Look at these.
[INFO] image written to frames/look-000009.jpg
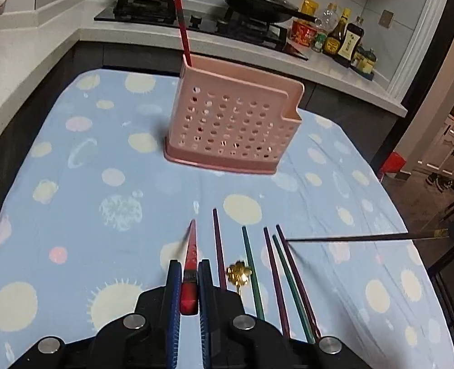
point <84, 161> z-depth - 339 mm
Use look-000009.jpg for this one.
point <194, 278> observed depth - 114 mm
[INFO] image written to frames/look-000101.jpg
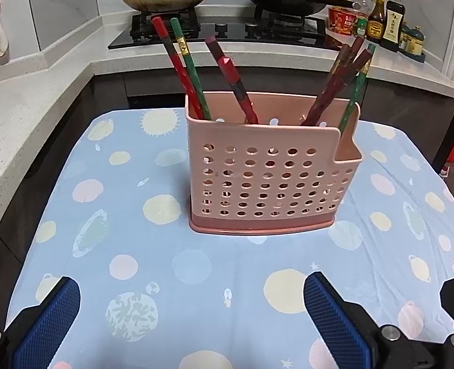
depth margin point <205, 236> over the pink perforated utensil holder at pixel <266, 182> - 44 mm
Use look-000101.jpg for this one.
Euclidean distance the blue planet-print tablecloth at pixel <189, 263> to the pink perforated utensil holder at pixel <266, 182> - 117 mm
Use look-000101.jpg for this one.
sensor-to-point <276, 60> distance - 672 mm
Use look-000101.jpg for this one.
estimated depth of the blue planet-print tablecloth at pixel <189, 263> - 285 mm
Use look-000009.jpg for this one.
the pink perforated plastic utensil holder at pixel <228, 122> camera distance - 367 mm
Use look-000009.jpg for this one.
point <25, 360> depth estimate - 48 mm
